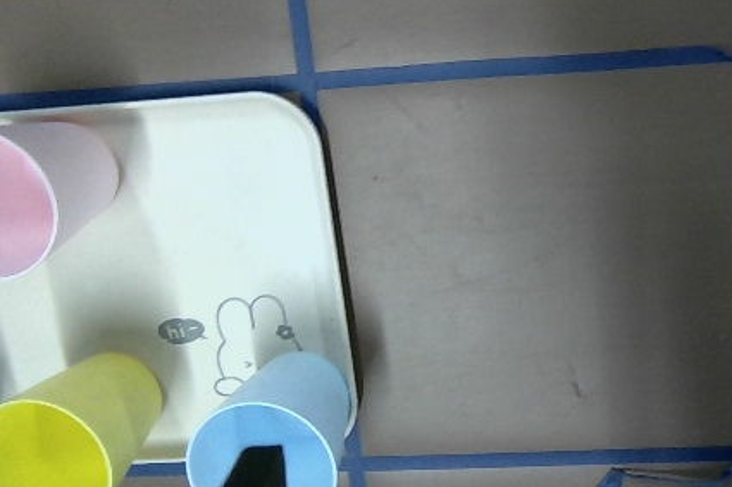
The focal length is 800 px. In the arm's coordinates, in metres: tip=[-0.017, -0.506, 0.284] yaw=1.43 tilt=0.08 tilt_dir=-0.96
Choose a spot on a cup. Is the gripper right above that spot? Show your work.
Cup: at (52, 451)
Spot straight below the gripper: (529, 189)
Gap right in the image ≈ -0.276 m
Gap up in the image ≈ -0.143 m
Image right, in the arm's axes = (cos(yaw), sin(yaw)) = (cos(1.43), sin(1.43)) = (0.140, 0.990)
Image up, in the arm's axes = (-sin(yaw), cos(yaw)) = (-0.990, 0.140)
Move = gap right × image right + gap up × image up = -0.276 × (0.140, 0.990) + (-0.143) × (-0.990, 0.140) = (0.103, -0.293) m
Target = tip + move = (-0.017, -0.506) + (0.103, -0.293) = (0.086, -0.799) m
Length of the move = √(0.103² + (-0.293)²) = 0.311 m
Lined up (within 0.02 m)? 0.311 ≥ 0.02, so no
